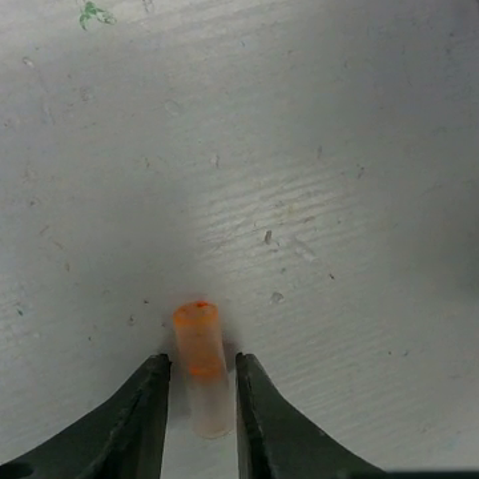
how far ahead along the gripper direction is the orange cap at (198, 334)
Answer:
0.6 centimetres.
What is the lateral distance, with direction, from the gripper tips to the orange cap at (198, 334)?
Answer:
0.3 centimetres to the left, approximately.
